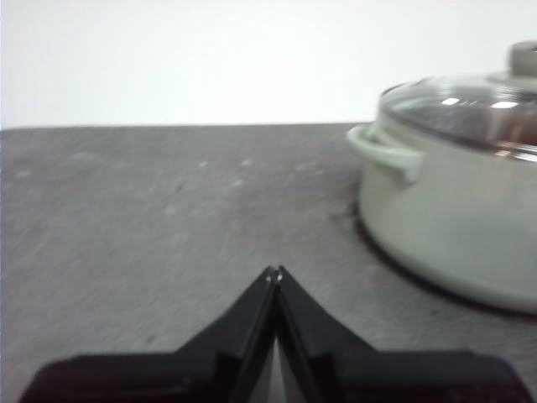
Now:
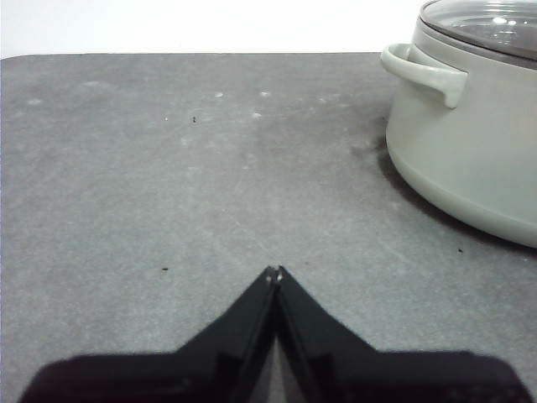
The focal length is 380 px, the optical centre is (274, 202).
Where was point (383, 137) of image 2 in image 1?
[356, 204]
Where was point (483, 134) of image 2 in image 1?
[443, 205]
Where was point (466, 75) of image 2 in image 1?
[422, 155]
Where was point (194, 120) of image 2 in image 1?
[179, 189]
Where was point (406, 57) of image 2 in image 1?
[369, 138]
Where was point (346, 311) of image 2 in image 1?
hidden
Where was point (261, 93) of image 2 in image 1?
[242, 162]
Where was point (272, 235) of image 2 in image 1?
hidden
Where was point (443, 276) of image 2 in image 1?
[419, 338]
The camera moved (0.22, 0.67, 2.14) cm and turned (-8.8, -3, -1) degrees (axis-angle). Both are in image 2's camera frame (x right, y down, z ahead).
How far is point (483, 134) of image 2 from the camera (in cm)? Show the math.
In image 1: (443, 205)
Lens distortion: small
Without the rotation = (443, 205) rotated by (8.8, 3, 1) degrees = (470, 149)
Shift in y = 149 - 134 = 15 px
Pixels from centre = 149 - 202 = -53 px
Depth = (focal length * move down - pixels from centre * move ahead) / shift = (380 * 0.67 - (-53) * 2.14) / 15 = (254.6 - (-113.42)) / 15 = 368.02 / 15 = 24.5 cm
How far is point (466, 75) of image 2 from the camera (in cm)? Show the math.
In image 1: (422, 155)
Lens distortion: small
Without the rotation = (422, 155) rotated by (8.8, 3, 1) degrees = (452, 95)
Shift in y = 95 - 75 = 20 px
Pixels from centre = 95 - 202 = -107 px
Depth = (focal length * move down - pixels from centre * move ahead) / shift = (380 * 0.67 - (-107) * 2.14) / 20 = (254.6 - (-228.98)) / 20 = 483.58 / 20 = 24.2 cm
